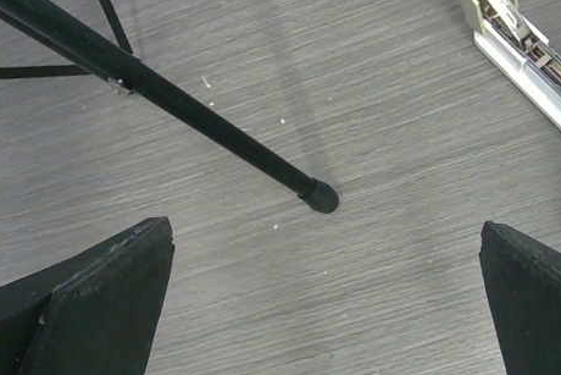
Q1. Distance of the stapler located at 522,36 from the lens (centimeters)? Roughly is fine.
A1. 32

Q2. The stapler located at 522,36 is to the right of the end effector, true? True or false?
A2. True

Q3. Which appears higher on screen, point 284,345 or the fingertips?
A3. The fingertips

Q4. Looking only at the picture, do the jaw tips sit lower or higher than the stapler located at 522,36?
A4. Lower

